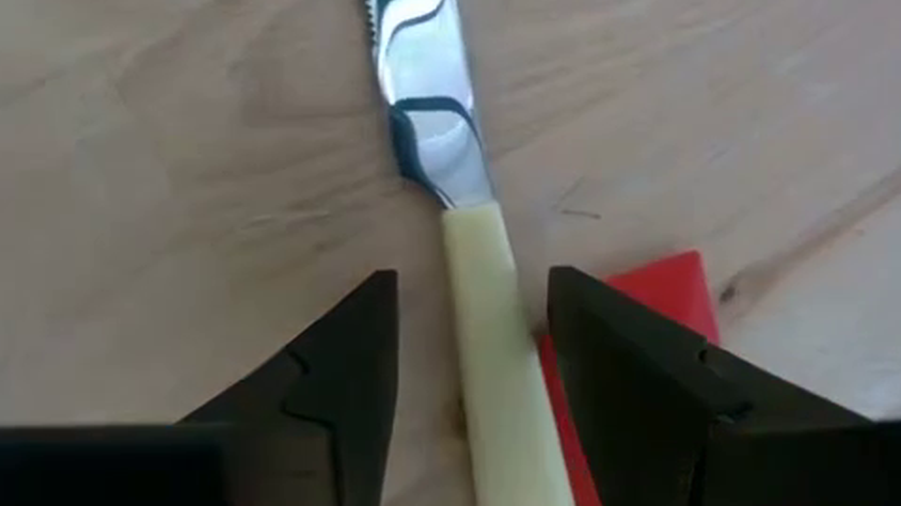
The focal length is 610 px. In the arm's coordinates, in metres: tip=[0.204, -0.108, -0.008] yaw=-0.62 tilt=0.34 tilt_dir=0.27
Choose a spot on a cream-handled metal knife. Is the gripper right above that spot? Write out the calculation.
Cream-handled metal knife: at (416, 8)
Going straight down, the gripper lands at: (466, 288)
Offset right in the picture ≈ -0.008 m
Offset up in the picture ≈ 0.049 m
Picture right, in the arm's axes = (cos(yaw), sin(yaw)) = (cos(-0.62), sin(-0.62)) = (0.814, -0.581)
Picture up, in the arm's axes = (-sin(yaw), cos(yaw)) = (0.581, 0.814)
Move = offset right × picture right + offset up × picture up = -0.008 × (0.814, -0.581) + 0.049 × (0.581, 0.814) = (0.022, 0.045) m
Goal = tip + move = (0.204, -0.108) + (0.022, 0.045) = (0.226, -0.063) m
Distance to move = √(0.022² + 0.045²) = 0.050 m
Lined up (within 0.02 m)? 0.050 ≥ 0.02, so no
